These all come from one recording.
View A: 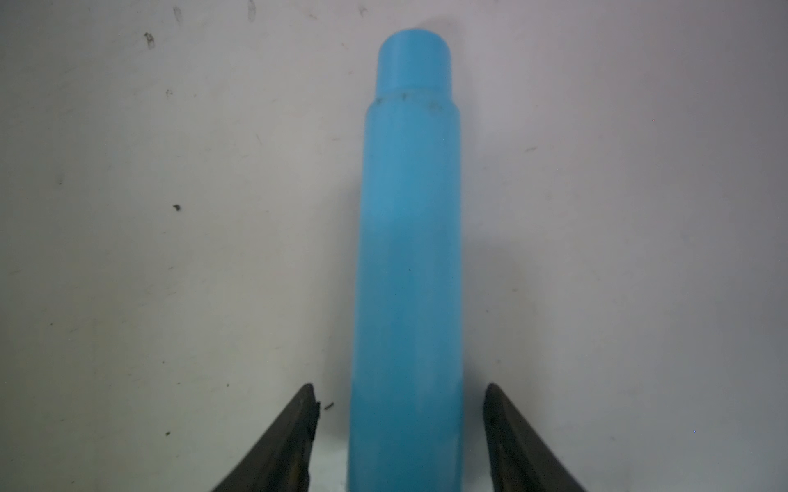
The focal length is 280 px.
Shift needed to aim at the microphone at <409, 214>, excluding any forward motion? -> 0.3 centimeters to the right, then 6.0 centimeters up
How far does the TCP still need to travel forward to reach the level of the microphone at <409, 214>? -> 1.0 centimeters
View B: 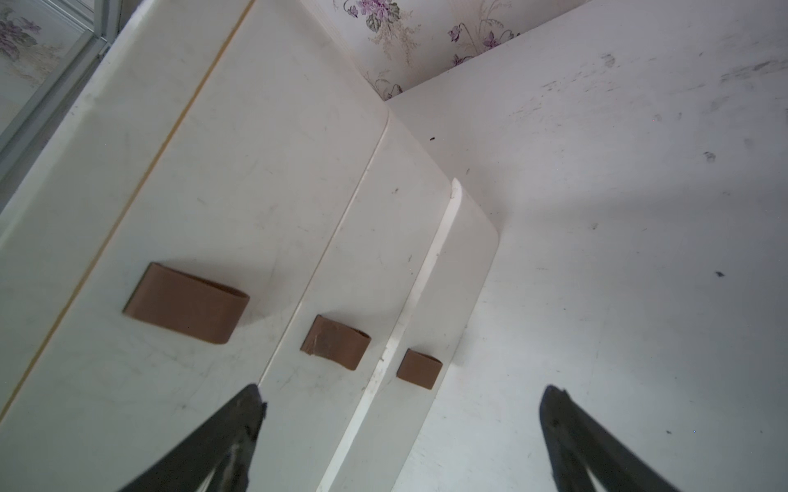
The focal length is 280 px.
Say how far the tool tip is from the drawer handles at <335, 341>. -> 7.6 centimeters
